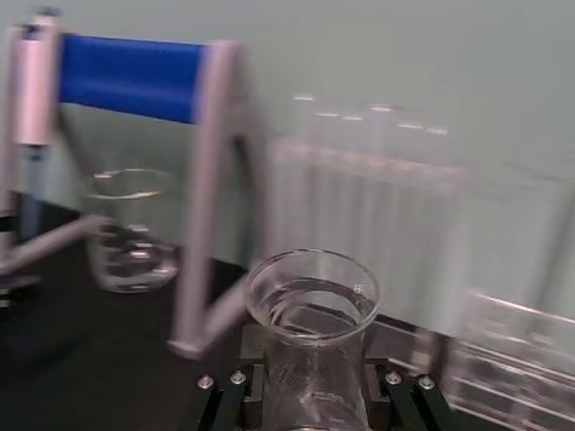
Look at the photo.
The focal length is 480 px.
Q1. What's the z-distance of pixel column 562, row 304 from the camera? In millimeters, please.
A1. The camera is 407 mm from pixel column 562, row 304.

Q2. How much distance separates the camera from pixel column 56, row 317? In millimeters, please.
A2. Approximately 477 mm.

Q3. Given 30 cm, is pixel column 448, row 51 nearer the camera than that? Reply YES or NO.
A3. NO.

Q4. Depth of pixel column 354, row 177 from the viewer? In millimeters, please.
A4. 430 mm from the camera.

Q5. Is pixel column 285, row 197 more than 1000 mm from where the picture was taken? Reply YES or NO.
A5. NO.

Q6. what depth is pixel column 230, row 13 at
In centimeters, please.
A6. Its depth is about 46.4 cm.

